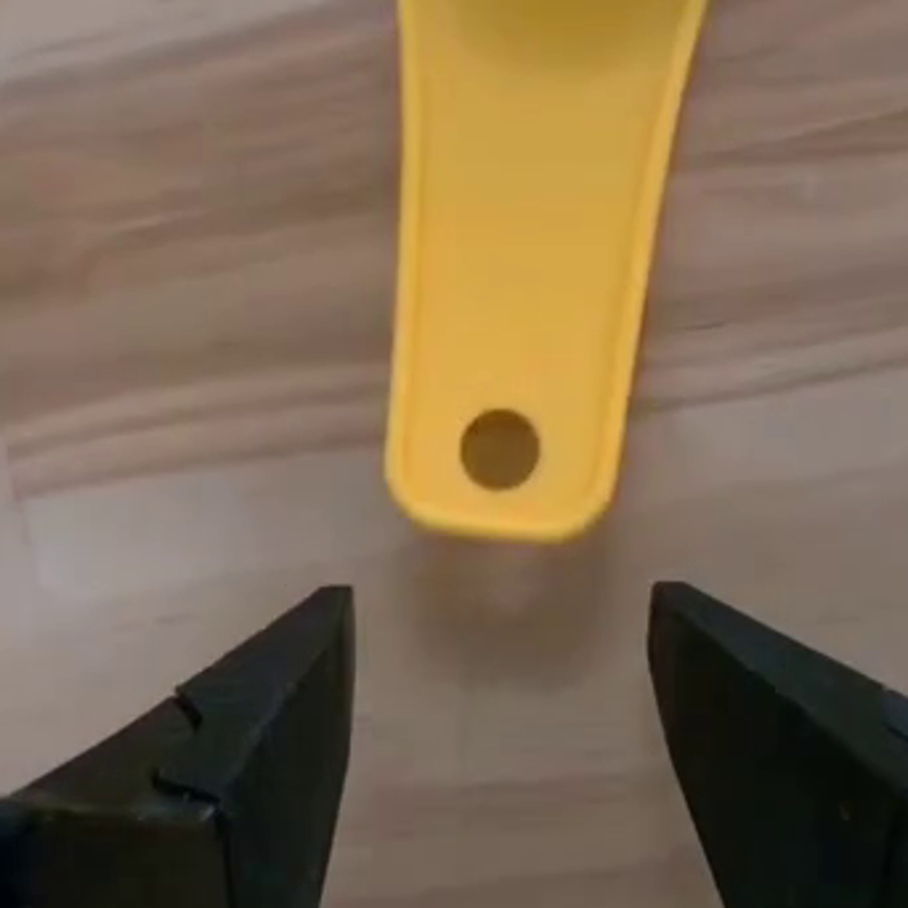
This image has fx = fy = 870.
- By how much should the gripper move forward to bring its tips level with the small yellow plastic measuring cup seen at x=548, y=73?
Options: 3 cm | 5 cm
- 3 cm
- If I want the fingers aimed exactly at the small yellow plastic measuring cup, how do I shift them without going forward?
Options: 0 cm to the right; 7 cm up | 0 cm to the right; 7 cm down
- 0 cm to the right; 7 cm up
